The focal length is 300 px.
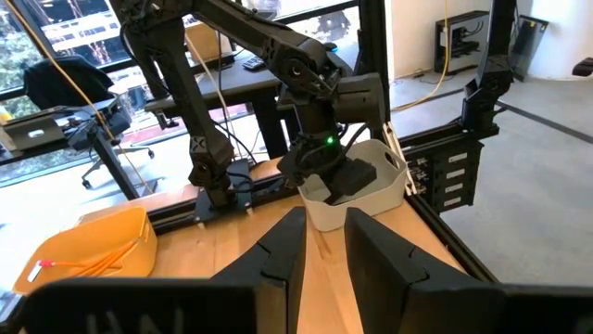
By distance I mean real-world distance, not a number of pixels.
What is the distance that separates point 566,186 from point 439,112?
114.4cm

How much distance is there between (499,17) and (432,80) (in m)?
2.892

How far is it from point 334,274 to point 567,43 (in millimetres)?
3118

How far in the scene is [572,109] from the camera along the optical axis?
2152 mm

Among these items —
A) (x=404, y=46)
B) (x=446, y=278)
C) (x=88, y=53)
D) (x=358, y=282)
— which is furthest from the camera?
(x=404, y=46)

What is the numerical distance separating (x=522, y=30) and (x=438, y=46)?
0.744 meters

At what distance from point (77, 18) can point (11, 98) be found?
2.828 feet

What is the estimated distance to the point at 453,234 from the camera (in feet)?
1.593

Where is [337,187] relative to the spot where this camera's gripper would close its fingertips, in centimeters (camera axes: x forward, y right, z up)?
(35.0, 4.9, -0.8)

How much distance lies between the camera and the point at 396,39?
122.67 inches

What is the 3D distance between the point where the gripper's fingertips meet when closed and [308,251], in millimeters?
430

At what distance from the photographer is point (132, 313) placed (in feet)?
0.116

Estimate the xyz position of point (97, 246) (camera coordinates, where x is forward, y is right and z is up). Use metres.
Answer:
(0.611, -0.414, -0.157)

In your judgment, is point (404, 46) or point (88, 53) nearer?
point (88, 53)

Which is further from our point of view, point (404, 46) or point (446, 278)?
point (404, 46)

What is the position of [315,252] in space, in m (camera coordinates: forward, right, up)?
(0.519, 0.028, -0.143)

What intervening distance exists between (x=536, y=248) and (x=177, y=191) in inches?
58.78

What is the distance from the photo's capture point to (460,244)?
467 mm

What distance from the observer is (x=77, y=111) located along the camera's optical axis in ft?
5.997

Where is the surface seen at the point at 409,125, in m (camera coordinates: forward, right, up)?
(2.451, 0.898, 0.361)

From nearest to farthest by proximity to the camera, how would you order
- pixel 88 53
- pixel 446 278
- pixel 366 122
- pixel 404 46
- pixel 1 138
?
pixel 446 278
pixel 366 122
pixel 1 138
pixel 88 53
pixel 404 46

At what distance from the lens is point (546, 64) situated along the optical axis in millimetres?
2613

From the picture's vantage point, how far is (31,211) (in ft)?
8.594

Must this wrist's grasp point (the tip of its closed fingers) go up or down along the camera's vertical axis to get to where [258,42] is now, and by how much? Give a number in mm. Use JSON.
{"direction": "up", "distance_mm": 198}

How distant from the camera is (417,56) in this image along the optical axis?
10.698ft

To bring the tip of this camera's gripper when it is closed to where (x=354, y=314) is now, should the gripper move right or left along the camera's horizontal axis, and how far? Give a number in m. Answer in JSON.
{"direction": "right", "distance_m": 0.066}
